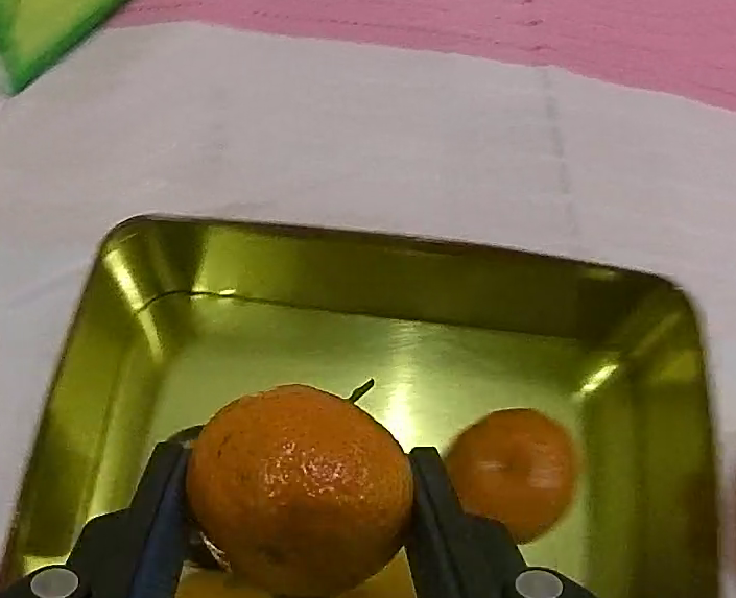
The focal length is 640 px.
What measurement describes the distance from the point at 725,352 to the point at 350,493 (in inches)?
7.19

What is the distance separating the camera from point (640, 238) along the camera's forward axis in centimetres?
23.4

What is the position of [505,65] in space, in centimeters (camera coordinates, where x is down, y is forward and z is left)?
(-10.5, 27.4, -6.4)

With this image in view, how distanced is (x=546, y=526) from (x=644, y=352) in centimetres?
6.9

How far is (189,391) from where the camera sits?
0.192 meters

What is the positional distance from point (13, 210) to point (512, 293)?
0.608 ft

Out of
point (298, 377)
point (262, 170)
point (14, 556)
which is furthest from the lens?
point (262, 170)

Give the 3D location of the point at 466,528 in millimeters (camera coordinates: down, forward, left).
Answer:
(33, 88, -15)

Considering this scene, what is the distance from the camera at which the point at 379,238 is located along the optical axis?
0.169 metres

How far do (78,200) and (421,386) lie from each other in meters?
0.143

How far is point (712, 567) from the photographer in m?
0.135

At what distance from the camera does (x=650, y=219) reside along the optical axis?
239 millimetres

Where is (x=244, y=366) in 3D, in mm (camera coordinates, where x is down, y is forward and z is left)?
(21, 198, 38)

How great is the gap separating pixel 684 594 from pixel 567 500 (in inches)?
1.75

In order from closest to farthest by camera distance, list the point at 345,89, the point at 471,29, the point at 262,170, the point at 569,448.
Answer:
the point at 569,448
the point at 262,170
the point at 345,89
the point at 471,29

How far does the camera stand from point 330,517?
0.305 ft

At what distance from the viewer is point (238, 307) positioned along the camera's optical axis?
0.678 ft

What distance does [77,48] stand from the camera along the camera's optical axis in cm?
26.6

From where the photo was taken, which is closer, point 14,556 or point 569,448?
point 14,556

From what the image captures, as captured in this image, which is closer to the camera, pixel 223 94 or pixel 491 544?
pixel 491 544

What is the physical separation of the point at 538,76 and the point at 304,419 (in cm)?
22.8

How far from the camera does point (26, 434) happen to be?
0.180 m

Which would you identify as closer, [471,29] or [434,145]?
[434,145]
